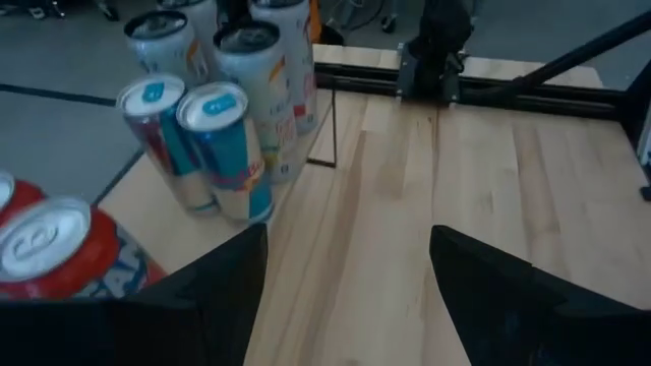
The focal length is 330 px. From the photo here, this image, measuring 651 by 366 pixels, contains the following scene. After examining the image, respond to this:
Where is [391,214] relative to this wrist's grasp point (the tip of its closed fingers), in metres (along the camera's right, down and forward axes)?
(0.088, 0.024, 0.401)

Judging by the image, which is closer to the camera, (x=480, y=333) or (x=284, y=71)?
(x=480, y=333)

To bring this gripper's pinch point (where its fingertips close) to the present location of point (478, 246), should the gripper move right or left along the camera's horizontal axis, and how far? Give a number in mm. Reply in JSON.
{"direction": "right", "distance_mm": 30}

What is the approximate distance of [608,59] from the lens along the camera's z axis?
2.06 meters

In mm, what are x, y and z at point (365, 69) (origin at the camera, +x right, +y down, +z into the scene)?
(85, -261, 734)

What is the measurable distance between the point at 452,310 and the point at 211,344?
6.6cm

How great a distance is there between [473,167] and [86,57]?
10.064ft

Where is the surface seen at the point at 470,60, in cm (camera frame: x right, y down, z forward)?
(33.4, -29.5, 76.6)

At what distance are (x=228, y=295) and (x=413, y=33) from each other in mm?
2836

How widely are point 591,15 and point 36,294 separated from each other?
349.2 cm

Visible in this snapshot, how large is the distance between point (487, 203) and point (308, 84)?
340mm

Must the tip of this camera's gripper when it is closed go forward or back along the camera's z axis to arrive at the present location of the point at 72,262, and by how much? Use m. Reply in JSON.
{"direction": "forward", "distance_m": 0.071}

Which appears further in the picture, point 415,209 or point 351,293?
point 415,209

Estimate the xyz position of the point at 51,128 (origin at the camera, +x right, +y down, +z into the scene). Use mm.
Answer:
(-1703, -357, 2007)

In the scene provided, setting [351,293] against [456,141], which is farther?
[456,141]

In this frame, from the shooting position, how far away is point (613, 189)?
520 mm

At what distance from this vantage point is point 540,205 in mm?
507

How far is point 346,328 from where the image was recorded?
1.334 ft

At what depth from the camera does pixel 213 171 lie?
0.859 feet

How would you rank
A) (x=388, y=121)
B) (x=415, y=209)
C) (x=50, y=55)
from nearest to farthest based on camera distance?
(x=415, y=209) < (x=388, y=121) < (x=50, y=55)

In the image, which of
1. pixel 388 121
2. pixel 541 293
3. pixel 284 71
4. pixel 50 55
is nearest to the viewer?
pixel 541 293

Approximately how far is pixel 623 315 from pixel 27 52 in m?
3.72

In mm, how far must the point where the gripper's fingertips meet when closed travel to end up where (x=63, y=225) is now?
185

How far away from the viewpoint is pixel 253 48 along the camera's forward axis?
25.5 cm

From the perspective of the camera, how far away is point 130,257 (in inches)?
8.47

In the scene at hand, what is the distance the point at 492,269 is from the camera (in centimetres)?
7.4

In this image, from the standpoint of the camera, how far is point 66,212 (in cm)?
19.8
